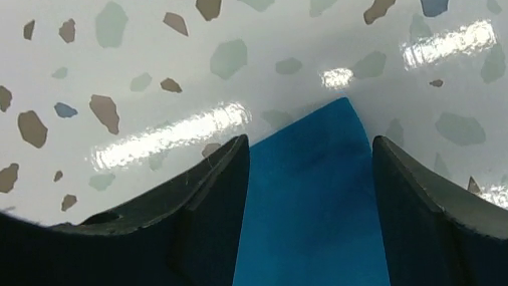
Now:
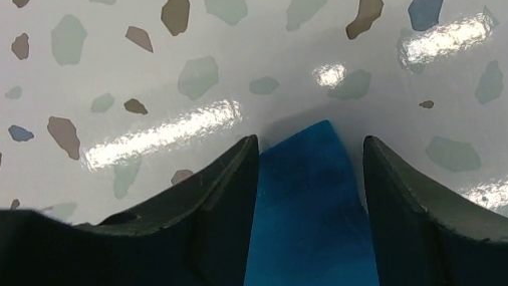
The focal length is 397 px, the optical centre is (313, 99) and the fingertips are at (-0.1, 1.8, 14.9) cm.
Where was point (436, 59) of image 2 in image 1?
[444, 42]
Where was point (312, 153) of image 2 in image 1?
[331, 127]
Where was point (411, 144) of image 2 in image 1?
[422, 119]
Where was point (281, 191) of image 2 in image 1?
[302, 162]
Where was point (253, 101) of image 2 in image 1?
[278, 80]
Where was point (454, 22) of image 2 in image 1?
[461, 9]
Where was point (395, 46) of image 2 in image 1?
[407, 30]
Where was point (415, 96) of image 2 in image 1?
[425, 76]
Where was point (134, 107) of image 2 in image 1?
[169, 86]
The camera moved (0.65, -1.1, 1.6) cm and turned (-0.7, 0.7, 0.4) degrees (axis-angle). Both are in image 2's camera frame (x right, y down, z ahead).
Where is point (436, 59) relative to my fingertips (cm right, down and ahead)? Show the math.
In image 1: (444, 42)
Lens distortion: small
Corrected for the turn = (444, 42) rotated by (0.7, -0.7, -0.4) degrees = (438, 36)
Disparity in y = 36 - 59 = -23 px
Pixels from centre = 36 - 99 = -63 px
Depth = (focal length × move down - pixels from centre × move ahead) / disparity = (397 × (-1.1) - (-63) × 1.6) / (-23) = (-436.7 - (-100.8)) / (-23) = -335.9 / (-23) = 14.6 cm
Right of the camera = (x - centre x) × depth / focal length = (436 - 313) × 14.6 / 397 = 4.5 cm
Down from the camera = (y - centre y) × depth / focal length = (59 - 99) × 14.6 / 397 = -1.5 cm
Offset = (right, down, depth) - fingertips = (4.5, -1.5, 14.6) - (-0.1, 1.8, 14.9) = (4.6, -3.3, -0.3) cm
Would closing now pinch that exact spot? no
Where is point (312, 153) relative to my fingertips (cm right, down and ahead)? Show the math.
In image 1: (331, 127)
Lens distortion: small
Corrected for the turn = (331, 127) rotated by (0.7, -0.7, -0.4) degrees = (326, 122)
Disparity in y = 122 - 153 = -31 px
Pixels from centre = 122 - 99 = 23 px
Depth = (focal length × move down - pixels from centre × move ahead) / disparity = (397 × (-1.1) - 23 × 1.6) / (-31) = (-436.7 - 36.8) / (-31) = -473.5 / (-31) = 15.3 cm
Right of the camera = (x - centre x) × depth / focal length = (312 - 313) × 15.3 / 397 = 0.0 cm
Down from the camera = (y - centre y) × depth / focal length = (153 - 99) × 15.3 / 397 = 2.1 cm
Offset = (right, down, depth) - fingertips = (0.0, 2.1, 15.3) - (-0.1, 1.8, 14.9) = (0.1, 0.3, 0.4) cm
Would closing now pinch that exact spot? yes
